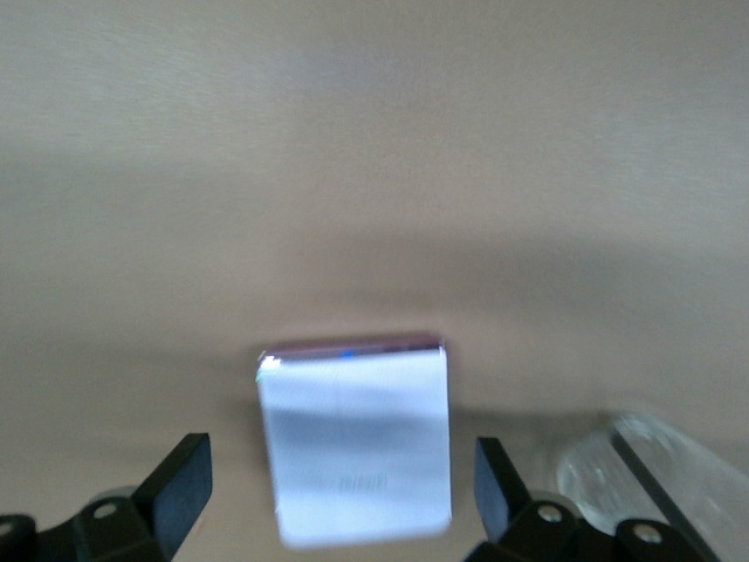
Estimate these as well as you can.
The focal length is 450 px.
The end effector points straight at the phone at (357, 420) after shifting 3 mm right and 2 mm up.
